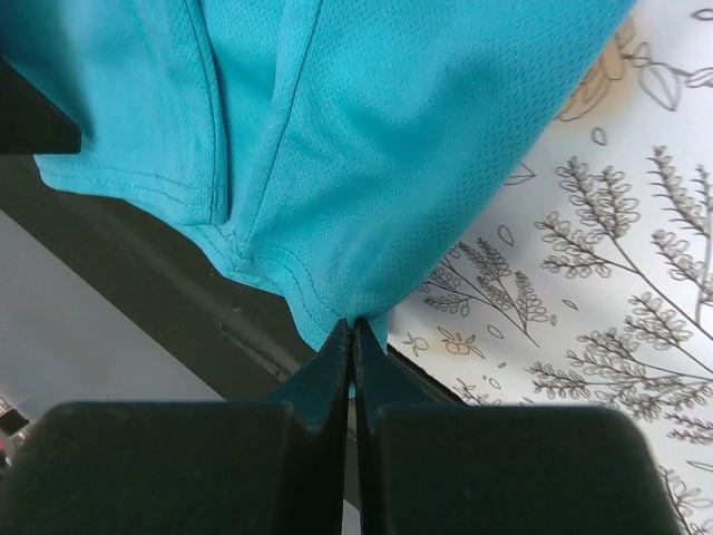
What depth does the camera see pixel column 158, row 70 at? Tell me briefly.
Roughly 163 mm.
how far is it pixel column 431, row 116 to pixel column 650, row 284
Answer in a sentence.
They're about 76 mm apart.
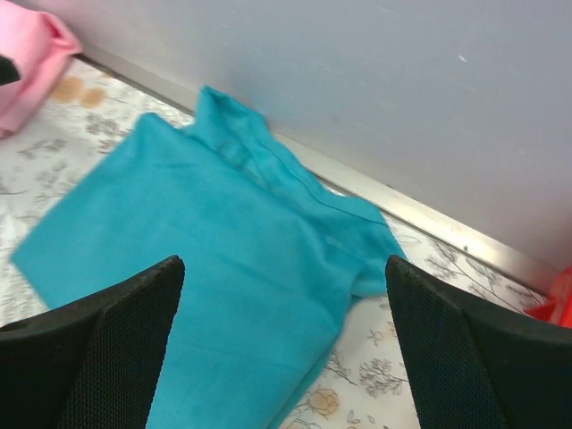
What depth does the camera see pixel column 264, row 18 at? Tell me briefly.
Roughly 227 mm.
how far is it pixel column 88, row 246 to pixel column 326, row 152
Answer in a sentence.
They're about 215 mm apart.
